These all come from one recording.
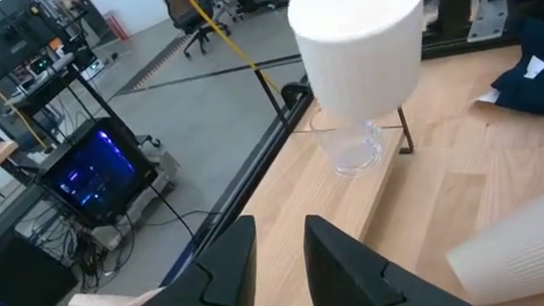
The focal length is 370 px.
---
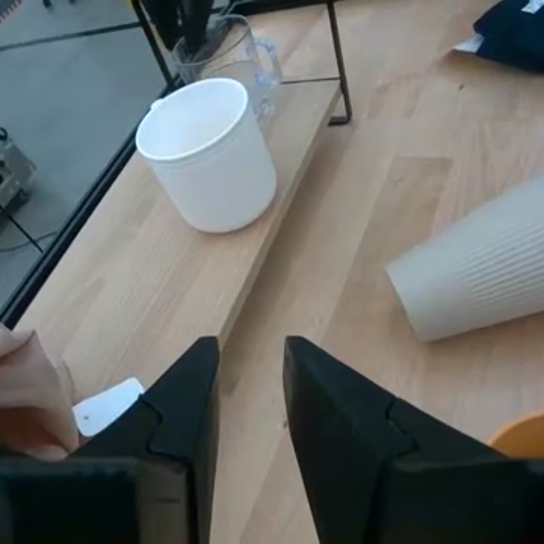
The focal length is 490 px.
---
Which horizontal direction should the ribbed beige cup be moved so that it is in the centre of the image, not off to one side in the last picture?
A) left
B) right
A) left

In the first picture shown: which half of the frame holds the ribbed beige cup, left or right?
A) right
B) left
A) right

